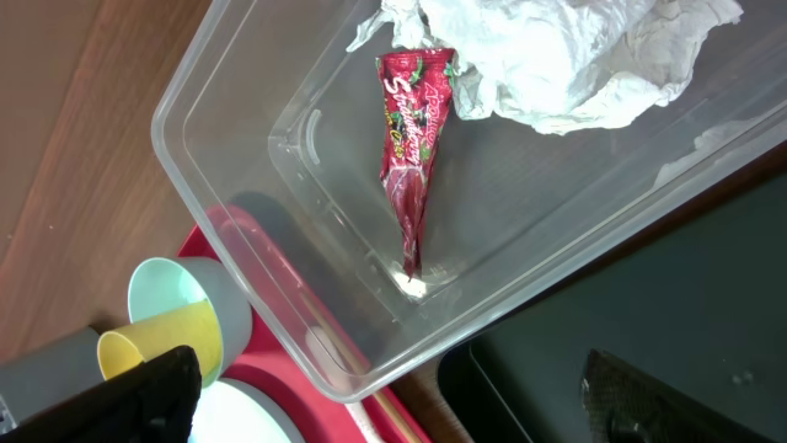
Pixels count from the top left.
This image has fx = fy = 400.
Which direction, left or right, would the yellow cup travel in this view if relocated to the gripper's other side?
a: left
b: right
b: right
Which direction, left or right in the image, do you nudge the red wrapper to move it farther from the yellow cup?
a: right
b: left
a: right
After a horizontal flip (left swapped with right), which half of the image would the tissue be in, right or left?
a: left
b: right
a: left
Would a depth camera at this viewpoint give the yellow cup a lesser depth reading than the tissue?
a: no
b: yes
a: no
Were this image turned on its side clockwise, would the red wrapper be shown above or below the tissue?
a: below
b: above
b: above
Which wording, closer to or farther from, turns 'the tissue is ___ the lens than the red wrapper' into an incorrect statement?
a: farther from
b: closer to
a: farther from
